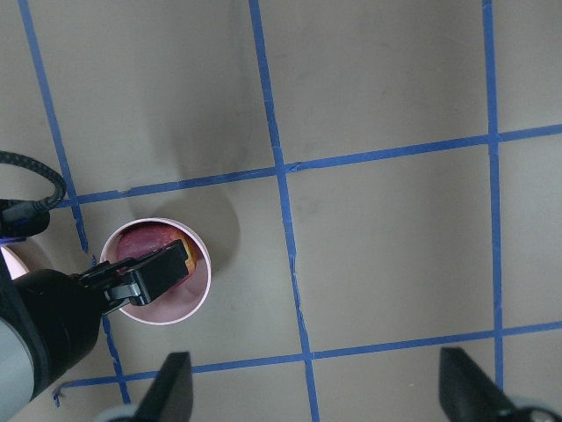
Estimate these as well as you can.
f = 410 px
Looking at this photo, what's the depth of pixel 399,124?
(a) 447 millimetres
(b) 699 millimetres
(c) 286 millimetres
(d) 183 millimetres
a
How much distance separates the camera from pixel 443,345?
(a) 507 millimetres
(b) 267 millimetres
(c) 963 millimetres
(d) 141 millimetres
a
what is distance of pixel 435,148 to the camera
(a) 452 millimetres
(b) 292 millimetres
a
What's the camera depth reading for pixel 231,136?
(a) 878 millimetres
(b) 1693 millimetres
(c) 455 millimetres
c
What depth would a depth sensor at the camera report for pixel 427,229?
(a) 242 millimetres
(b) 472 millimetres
b
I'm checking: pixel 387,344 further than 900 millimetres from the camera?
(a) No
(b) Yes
a
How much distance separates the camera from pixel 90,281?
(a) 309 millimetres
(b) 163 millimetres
a
